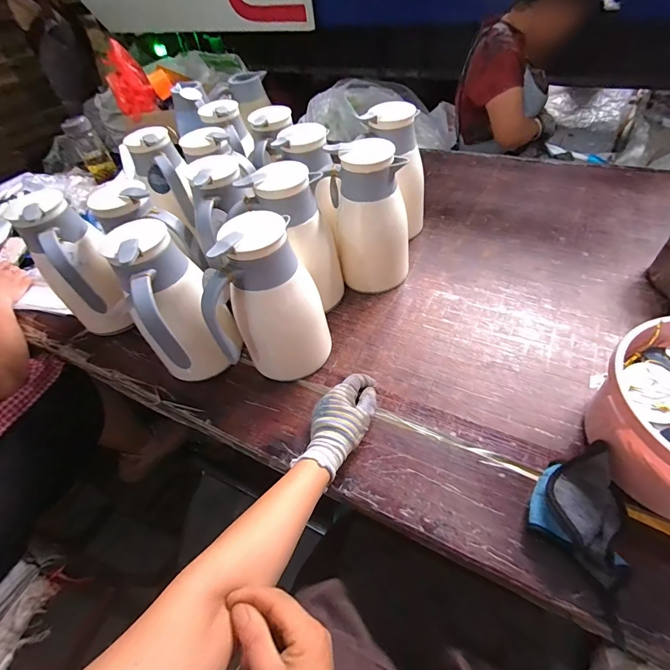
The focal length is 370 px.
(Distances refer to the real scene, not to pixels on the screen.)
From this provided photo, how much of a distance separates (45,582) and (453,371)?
0.831 meters

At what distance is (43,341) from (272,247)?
0.562 m

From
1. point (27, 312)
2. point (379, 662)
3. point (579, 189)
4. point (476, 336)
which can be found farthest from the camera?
point (579, 189)

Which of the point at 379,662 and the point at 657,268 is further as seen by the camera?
the point at 657,268

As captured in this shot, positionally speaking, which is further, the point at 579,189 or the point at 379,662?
the point at 579,189

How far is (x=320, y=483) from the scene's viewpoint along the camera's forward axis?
0.442 metres

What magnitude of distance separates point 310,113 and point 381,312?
0.947m

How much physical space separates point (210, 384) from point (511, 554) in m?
0.495

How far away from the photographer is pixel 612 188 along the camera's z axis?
853 mm

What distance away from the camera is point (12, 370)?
2.241 ft

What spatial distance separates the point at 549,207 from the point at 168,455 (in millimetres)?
1229

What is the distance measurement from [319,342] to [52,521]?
1.001 metres

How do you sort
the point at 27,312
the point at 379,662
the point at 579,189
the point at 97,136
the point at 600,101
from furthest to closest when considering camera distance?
the point at 600,101
the point at 97,136
the point at 579,189
the point at 27,312
the point at 379,662

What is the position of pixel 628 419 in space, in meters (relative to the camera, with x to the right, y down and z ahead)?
(0.305, 0.088, 0.386)

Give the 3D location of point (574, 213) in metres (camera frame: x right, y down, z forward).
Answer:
(0.525, -0.266, 0.813)

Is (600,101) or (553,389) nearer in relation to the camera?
(553,389)

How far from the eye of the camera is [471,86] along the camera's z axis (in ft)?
3.840

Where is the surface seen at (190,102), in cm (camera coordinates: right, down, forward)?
(-36.6, -59.1, 94.3)

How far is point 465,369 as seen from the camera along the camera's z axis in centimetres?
58.9

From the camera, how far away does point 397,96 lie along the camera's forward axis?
1.427m

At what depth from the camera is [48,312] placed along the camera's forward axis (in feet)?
2.517

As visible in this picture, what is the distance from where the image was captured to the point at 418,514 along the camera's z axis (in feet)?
1.516

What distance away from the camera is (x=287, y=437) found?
0.548 meters
